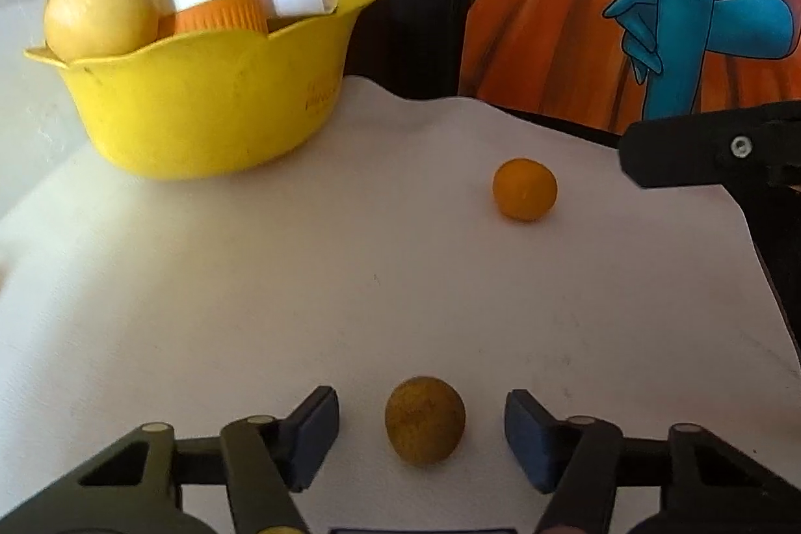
width of the small orange @ [523, 185] in scene	3.5 cm
the small brown fruit @ [422, 408] width across	2.5 cm
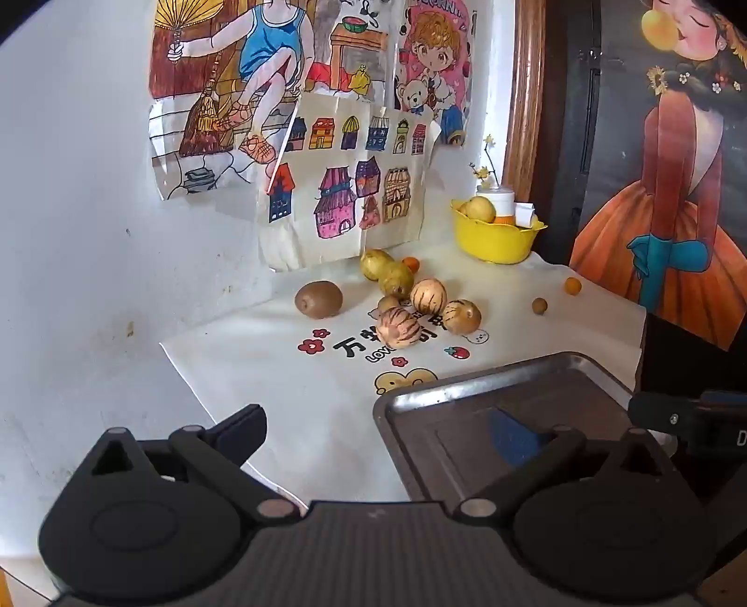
the brown kiwi @ [317, 300] width across	6.4 cm
